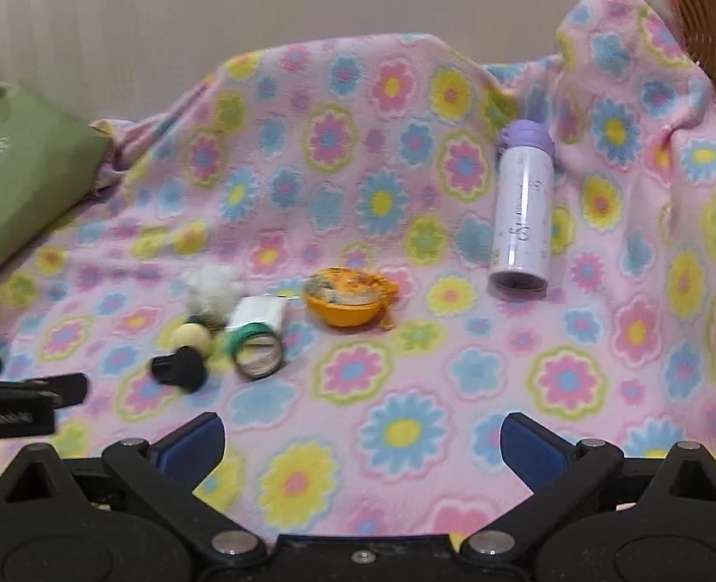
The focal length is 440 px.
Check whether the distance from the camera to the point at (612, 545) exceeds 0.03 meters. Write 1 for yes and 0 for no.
1
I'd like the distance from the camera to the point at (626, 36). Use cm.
About 34 centimeters.
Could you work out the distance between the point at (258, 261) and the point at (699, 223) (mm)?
About 479 millimeters.
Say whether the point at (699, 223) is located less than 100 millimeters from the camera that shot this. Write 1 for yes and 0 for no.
0
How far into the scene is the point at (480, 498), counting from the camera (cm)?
About 25 centimeters.
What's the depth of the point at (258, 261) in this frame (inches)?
About 21 inches.
